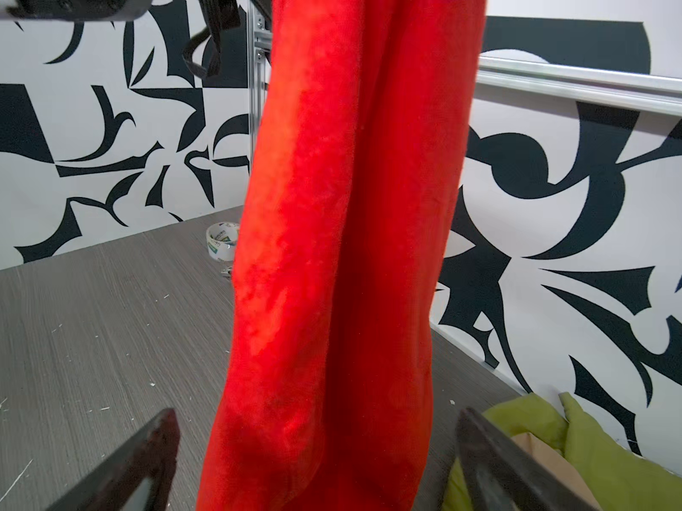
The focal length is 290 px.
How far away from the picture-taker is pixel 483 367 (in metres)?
0.523

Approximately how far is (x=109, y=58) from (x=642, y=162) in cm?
87.8

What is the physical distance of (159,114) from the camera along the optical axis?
650 mm

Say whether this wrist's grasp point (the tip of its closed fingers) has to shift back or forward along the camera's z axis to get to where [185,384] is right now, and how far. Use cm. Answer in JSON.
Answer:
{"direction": "forward", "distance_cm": 31.0}

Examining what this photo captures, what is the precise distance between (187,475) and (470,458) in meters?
0.369

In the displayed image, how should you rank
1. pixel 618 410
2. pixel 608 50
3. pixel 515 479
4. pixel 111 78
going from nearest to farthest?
1. pixel 515 479
2. pixel 608 50
3. pixel 618 410
4. pixel 111 78

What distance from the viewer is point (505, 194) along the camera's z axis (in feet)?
1.533

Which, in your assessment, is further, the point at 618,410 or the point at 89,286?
the point at 89,286

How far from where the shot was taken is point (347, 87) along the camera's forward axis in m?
0.077

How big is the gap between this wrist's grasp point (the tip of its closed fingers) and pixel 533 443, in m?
0.357

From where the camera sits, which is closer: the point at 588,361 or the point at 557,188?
the point at 557,188

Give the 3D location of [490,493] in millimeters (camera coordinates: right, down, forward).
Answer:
(42, 63, 83)

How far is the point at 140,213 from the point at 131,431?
0.553m

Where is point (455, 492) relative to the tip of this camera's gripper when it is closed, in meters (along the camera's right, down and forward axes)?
(0.138, 0.201, 0.241)

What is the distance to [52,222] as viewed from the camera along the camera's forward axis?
0.594 m

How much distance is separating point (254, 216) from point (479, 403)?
0.506 m

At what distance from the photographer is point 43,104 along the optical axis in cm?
50.8

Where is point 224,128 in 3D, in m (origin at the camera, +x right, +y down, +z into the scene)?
(-0.326, -0.330, 0.777)

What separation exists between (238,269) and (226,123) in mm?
820

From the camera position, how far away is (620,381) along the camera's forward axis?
0.435 meters

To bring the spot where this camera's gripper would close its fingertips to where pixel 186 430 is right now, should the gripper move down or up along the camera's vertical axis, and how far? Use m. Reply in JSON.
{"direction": "down", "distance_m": 0.163}

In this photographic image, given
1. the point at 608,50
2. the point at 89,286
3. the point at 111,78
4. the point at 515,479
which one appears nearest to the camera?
the point at 515,479

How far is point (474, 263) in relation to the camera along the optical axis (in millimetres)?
530

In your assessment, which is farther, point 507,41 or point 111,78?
point 111,78

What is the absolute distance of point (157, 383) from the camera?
398 mm

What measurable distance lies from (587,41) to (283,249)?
0.471m

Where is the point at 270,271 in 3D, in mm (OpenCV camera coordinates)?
(-21, 4, 83)
